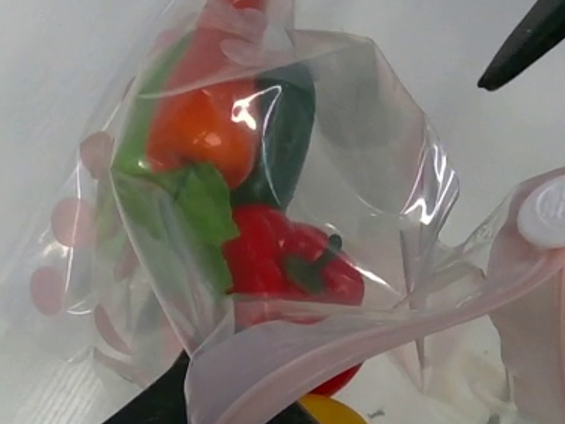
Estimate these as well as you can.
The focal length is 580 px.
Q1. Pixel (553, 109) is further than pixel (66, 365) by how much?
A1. 11.8 centimetres

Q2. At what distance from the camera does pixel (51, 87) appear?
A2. 41.8 centimetres

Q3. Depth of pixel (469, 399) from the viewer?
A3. 41.2 centimetres

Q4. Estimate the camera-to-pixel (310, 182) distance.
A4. 23.6 centimetres

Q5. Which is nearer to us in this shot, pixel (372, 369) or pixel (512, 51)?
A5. pixel (512, 51)

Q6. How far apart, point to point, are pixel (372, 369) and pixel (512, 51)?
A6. 29.0 centimetres

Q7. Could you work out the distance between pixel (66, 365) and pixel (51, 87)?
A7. 19.8 centimetres

